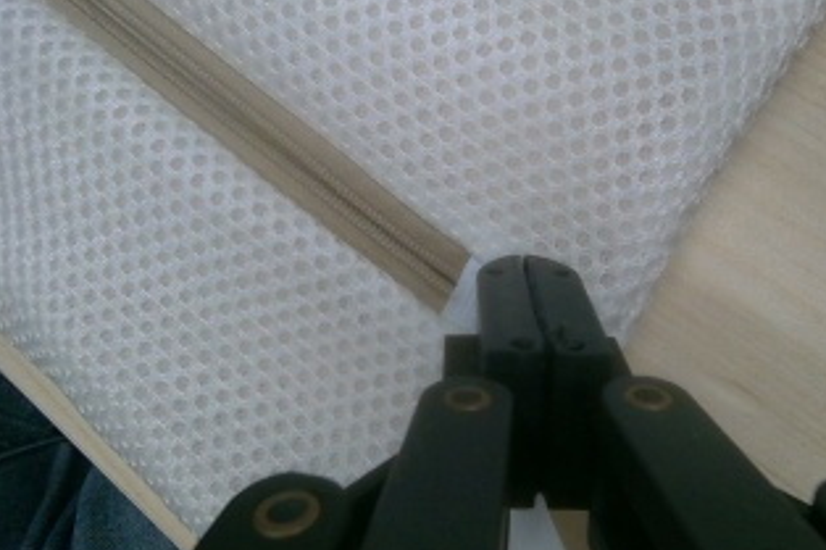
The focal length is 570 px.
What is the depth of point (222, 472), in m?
0.10
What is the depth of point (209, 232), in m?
0.10
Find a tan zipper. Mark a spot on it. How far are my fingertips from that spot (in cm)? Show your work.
Where the fingertips would meet: pixel (515, 301), depth ~ 11.2 cm
Tan zipper: pixel (264, 132), depth ~ 12.7 cm
Forward = object depth - fingertip depth = 12.7 - 11.2 = 1.5 cm
Right of the fingertips ~ -5.5 cm
Down from the fingertips ~ -3.7 cm
Total distance = sqrt(forward**2 + right**2 + down**2) = sqrt(1.5**2 + (-5.5)**2 + (-3.7)**2) = 6.8 cm
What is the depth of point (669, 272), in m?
0.11
